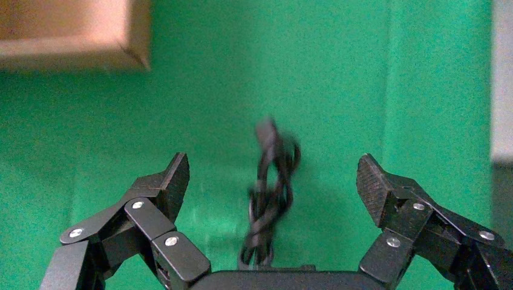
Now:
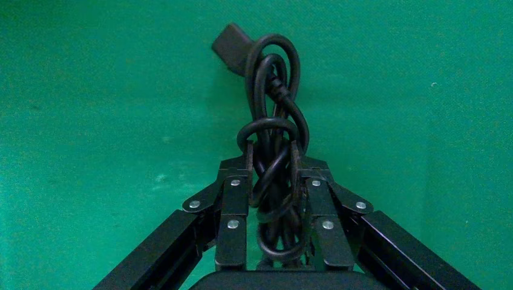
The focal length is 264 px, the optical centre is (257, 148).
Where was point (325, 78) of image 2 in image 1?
[311, 156]
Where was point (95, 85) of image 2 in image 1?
[152, 148]
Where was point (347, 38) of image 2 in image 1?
[326, 131]
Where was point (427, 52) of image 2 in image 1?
[379, 144]
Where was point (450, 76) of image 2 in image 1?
[395, 161]
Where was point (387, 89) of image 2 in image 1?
[353, 166]
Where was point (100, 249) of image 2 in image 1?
[135, 270]
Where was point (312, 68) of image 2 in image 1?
[302, 149]
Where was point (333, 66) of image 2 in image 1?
[316, 149]
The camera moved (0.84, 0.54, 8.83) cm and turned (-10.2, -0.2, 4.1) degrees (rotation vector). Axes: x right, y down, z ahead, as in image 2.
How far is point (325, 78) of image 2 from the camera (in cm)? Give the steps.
In image 1: (311, 156)
Lens distortion: small
Corrected for the turn = (311, 156) rotated by (10.2, 0.2, -4.1) degrees = (311, 105)
Parallax in y = 105 - 78 = 27 px
Pixels from centre = 105 - 148 = -43 px
Depth = (focal length * move down - pixels from centre * move ahead) / parallax = (264 * 0.54 - (-43) * 8.83) / 27 = (142.56 - (-379.69)) / 27 = 522.25 / 27 = 19.3 cm
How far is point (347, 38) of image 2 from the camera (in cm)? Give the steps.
In image 1: (326, 131)
Lens distortion: small
Corrected for the turn = (326, 131) rotated by (10.2, 0.2, -4.1) degrees = (326, 78)
Parallax in y = 78 - 38 = 40 px
Pixels from centre = 78 - 148 = -70 px
Depth = (focal length * move down - pixels from centre * move ahead) / parallax = (264 * 0.54 - (-70) * 8.83) / 40 = (142.56 - (-618.1)) / 40 = 760.66 / 40 = 19.0 cm
